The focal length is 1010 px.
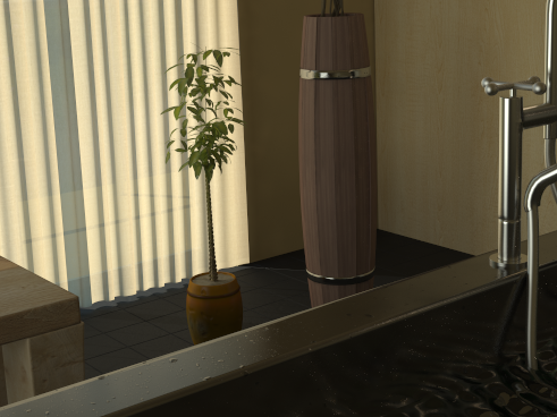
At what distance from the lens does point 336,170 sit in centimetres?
302

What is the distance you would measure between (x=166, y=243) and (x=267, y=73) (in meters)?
0.75

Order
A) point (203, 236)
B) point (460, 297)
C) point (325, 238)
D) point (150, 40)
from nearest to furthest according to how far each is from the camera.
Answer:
point (460, 297) → point (325, 238) → point (150, 40) → point (203, 236)

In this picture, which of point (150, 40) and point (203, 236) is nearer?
point (150, 40)

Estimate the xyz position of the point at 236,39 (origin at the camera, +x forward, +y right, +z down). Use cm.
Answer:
(361, -15, -61)

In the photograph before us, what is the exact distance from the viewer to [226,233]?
12.3 ft

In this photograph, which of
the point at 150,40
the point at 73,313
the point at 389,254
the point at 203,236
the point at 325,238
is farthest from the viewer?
the point at 389,254

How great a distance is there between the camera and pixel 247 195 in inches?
150

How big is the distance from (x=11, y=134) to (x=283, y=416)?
228 centimetres

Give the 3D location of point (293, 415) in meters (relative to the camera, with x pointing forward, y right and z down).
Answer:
(1.10, 0.02, 0.22)

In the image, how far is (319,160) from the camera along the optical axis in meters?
3.03

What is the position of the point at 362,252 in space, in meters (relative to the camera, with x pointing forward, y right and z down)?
(3.13, 0.26, 0.13)

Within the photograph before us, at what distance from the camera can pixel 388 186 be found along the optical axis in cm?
417

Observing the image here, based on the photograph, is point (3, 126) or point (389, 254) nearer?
point (3, 126)

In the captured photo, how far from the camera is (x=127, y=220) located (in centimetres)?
345

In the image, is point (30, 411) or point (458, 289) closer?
point (30, 411)

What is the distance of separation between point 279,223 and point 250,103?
503 mm

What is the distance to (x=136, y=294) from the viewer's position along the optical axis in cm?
358

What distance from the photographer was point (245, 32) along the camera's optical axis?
368cm

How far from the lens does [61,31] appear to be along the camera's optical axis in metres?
3.19

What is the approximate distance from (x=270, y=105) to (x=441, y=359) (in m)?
2.64

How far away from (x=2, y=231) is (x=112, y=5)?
0.81m

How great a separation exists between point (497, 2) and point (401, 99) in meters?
0.63
